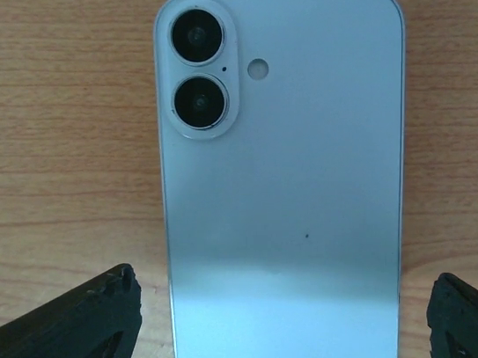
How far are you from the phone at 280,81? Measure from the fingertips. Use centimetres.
5.7 cm
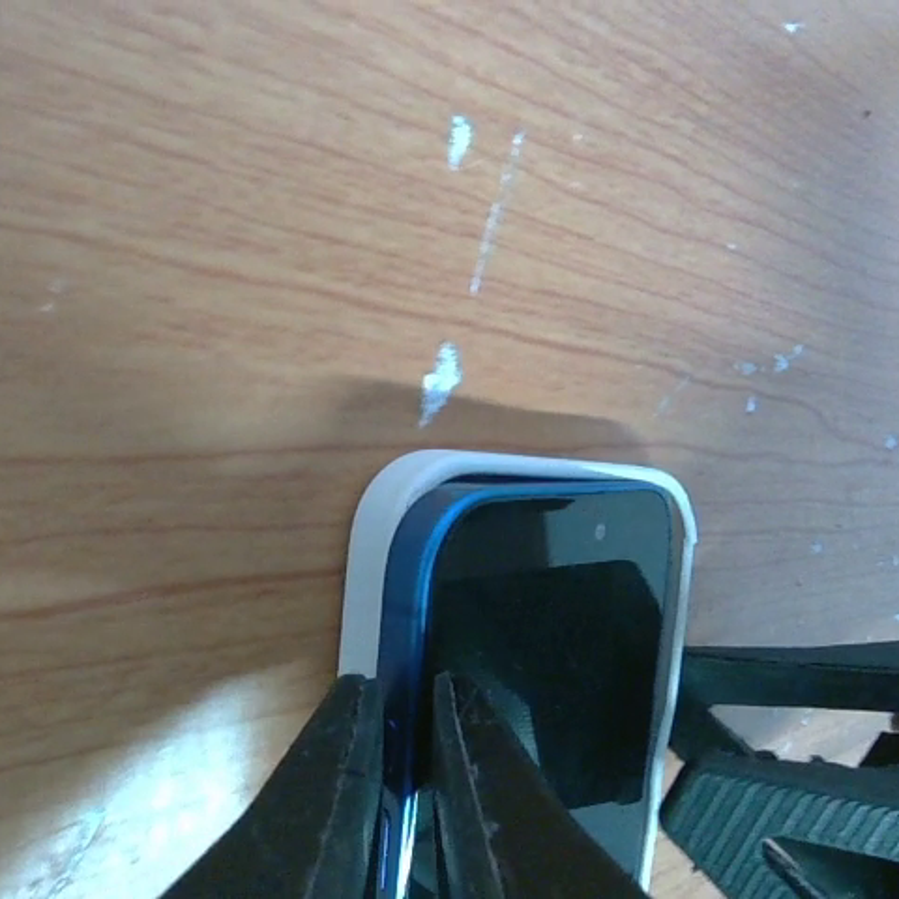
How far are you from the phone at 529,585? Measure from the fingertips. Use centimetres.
2.8 cm
